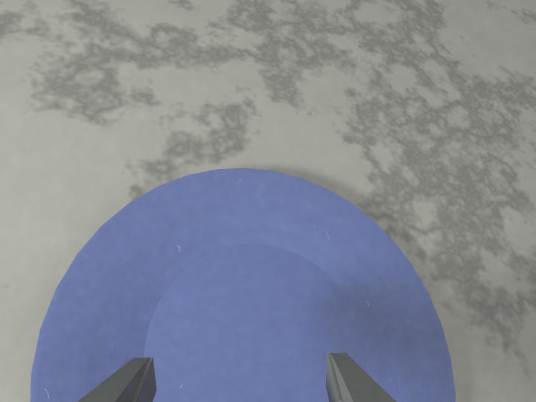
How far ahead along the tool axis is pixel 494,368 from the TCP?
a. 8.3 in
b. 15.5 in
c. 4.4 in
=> c. 4.4 in
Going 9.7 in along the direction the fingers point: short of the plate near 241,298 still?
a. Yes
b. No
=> b. No
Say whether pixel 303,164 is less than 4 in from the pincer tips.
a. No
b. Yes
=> a. No
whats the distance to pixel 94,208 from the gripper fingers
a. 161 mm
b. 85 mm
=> a. 161 mm
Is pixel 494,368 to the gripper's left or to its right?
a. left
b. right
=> b. right
